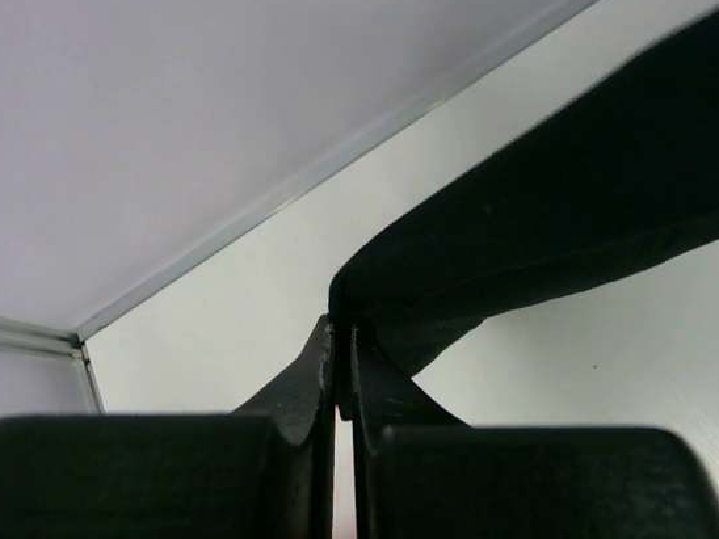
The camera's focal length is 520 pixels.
[INFO] 3D dist the surface at (433, 150) to the surface at (282, 256): 23.0 cm
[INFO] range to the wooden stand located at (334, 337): Wooden stand not visible
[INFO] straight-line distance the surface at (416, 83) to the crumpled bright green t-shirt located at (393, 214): Not visible
[INFO] estimated 3D distance, the surface at (177, 349) to the surface at (508, 206): 56.3 cm
[INFO] the black cloth located at (576, 203) to the surface at (210, 318) straight line: 54.5 cm
